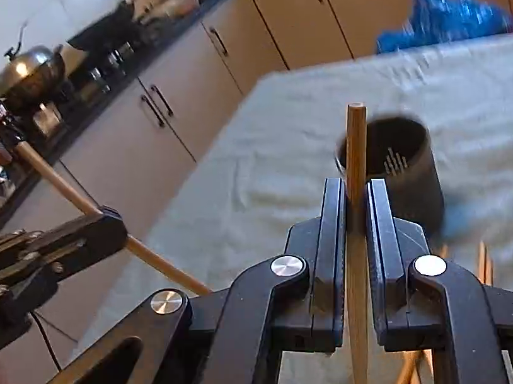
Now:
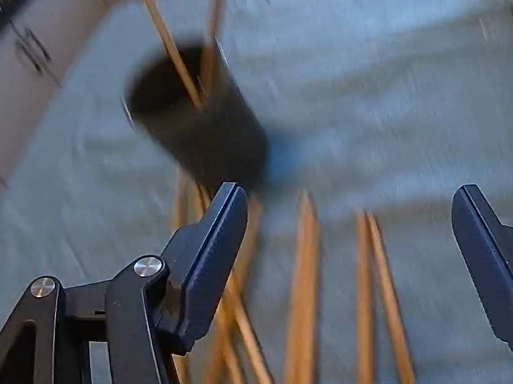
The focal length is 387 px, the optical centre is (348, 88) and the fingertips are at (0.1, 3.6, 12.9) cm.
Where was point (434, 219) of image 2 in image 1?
out of view
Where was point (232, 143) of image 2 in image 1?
[425, 203]
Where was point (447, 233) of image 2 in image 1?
out of view
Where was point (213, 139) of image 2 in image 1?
[415, 195]
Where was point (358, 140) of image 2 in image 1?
out of view
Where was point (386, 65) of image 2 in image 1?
out of view
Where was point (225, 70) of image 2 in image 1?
[427, 140]
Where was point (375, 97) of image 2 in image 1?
out of view
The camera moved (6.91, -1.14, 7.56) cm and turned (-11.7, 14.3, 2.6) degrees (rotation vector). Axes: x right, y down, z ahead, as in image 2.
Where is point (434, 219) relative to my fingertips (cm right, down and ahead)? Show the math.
Same point in image 1: out of view, so can't triangulate
Depth by eye ≈ 23.9 cm
Right of the camera ≈ 5.7 cm
Down from the camera ≈ 8.6 cm
Offset = (right, down, depth) − fingertips = (5.7, 8.6, 23.9) − (0.1, 3.6, 12.9) = (5.6, 5.0, 11.0) cm
Is that point where the fingertips would close? no
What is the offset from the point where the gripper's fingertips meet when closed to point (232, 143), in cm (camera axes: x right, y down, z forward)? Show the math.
Same point in image 1: (425, 203)
Lens distortion: too large to triangulate
Depth by eye ≈ 26.5 cm
Right of the camera ≈ -8.2 cm
Down from the camera ≈ 4.0 cm
Offset = (right, down, depth) − fingertips = (-8.2, 4.0, 26.5) − (0.1, 3.6, 12.9) = (-8.3, 0.4, 13.6) cm
Is that point where the fingertips would close? no
